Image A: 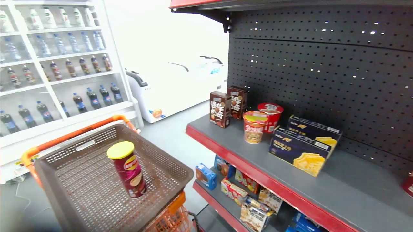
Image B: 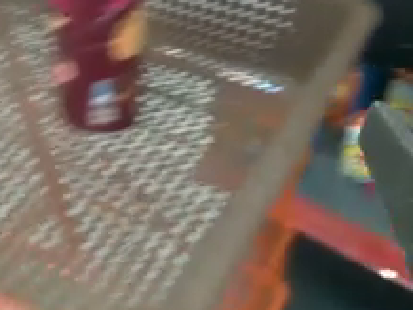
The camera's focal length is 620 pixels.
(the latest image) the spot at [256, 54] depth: 0.556 meters
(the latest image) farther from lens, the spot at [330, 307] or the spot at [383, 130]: the spot at [330, 307]
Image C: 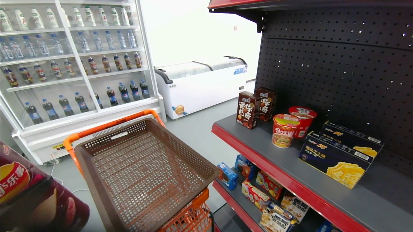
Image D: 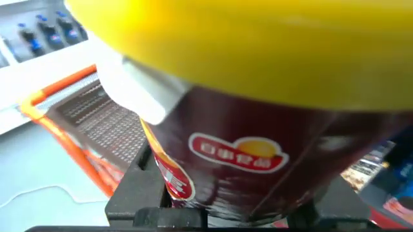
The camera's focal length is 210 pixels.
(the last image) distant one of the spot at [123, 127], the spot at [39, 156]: the spot at [39, 156]
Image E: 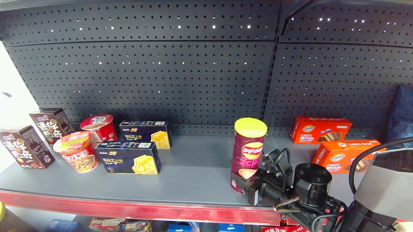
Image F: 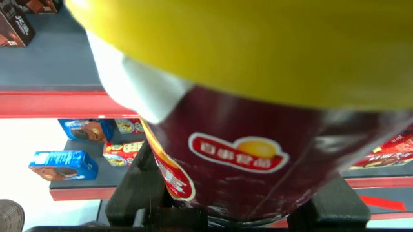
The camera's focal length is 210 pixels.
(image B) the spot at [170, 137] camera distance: 0.495 meters
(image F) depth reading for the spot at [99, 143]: 0.652 meters
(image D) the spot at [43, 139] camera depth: 1.485 meters
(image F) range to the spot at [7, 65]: 0.300 meters
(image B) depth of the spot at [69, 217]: 0.429 meters
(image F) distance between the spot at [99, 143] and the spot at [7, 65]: 0.388 meters
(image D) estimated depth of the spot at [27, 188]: 1.254 meters
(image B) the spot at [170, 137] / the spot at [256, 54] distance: 0.118 meters
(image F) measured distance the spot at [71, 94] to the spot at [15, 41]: 0.146 meters
